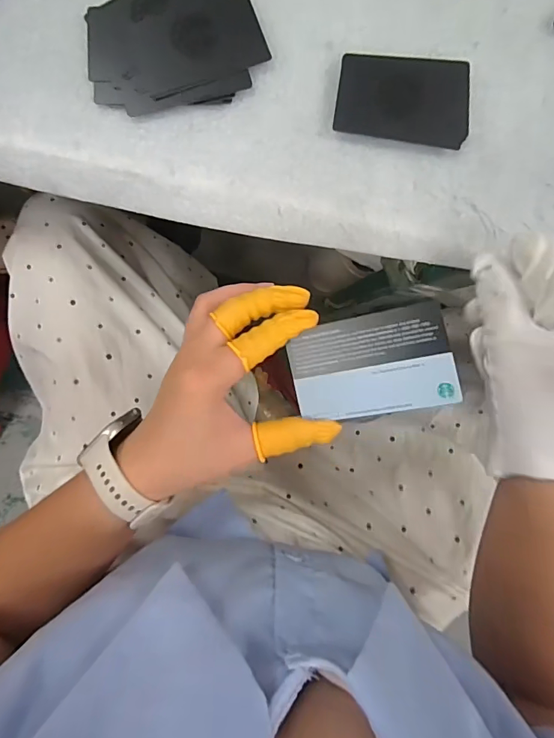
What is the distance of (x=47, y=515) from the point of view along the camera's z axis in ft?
0.961

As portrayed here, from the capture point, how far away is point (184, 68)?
259 mm

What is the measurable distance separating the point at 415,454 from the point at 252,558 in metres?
0.220

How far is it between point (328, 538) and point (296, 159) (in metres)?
0.315

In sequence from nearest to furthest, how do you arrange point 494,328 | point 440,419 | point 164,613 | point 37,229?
point 164,613, point 494,328, point 37,229, point 440,419

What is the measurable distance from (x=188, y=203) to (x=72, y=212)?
0.674ft

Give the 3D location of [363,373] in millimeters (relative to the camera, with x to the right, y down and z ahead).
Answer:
(47, 0, 251)

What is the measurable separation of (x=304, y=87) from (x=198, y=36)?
78mm

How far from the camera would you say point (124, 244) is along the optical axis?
462 millimetres

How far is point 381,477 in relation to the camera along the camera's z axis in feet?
1.518

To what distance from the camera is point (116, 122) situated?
0.264 m

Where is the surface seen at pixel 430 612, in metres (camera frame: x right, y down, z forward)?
(0.135, 0.211, 0.444)

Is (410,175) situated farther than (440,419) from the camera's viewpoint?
No

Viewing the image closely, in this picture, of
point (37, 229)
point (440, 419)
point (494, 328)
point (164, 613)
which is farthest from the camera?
point (440, 419)

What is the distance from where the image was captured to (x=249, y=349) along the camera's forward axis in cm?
24.2

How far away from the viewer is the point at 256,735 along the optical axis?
205 mm

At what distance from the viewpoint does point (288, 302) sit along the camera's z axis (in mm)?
259

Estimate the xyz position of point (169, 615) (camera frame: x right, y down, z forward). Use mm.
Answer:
(-54, 118, 235)

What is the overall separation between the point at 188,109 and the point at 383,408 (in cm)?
22.5

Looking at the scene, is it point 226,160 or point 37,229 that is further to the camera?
point 37,229

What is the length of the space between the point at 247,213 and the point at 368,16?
0.524 ft

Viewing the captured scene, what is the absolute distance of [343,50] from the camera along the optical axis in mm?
274

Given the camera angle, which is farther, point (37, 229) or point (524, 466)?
point (37, 229)
